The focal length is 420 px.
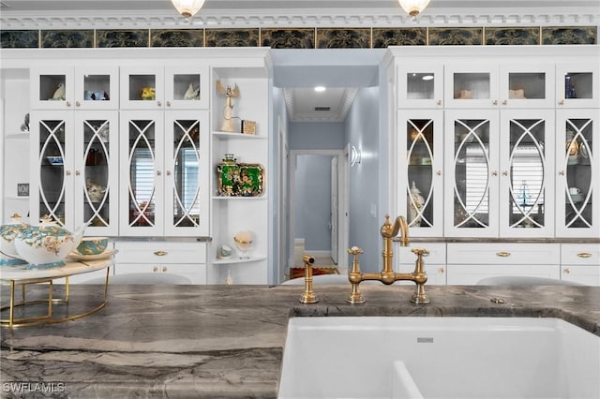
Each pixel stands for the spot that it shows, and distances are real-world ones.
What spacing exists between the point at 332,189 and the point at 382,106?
183 inches

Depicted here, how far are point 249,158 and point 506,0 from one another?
2309 mm

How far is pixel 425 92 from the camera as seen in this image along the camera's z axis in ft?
10.1

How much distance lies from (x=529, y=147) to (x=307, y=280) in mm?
2521

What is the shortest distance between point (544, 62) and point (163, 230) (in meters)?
3.05

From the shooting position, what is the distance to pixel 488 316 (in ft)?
3.87

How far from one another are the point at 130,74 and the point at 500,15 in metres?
2.88

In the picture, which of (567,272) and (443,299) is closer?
(443,299)

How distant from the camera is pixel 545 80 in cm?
305

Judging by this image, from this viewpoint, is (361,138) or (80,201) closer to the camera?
(80,201)

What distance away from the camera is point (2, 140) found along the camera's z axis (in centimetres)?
345

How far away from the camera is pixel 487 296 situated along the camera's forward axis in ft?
4.33

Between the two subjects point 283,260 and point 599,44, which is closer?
point 599,44

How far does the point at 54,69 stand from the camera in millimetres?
3154

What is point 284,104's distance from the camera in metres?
5.55

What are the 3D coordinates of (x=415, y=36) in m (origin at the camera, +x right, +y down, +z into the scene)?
(0.92, -1.30, 3.35)

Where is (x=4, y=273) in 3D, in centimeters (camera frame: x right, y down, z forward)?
(-69, 17, 98)

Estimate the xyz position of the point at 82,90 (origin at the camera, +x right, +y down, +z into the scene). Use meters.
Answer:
(-1.63, -0.82, 3.15)

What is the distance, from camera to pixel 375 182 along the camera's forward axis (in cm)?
388

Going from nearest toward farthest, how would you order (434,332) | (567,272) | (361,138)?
(434,332) < (567,272) < (361,138)

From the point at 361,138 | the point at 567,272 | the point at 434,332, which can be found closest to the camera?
the point at 434,332

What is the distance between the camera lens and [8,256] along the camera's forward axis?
108 cm

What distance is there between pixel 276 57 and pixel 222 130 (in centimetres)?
75
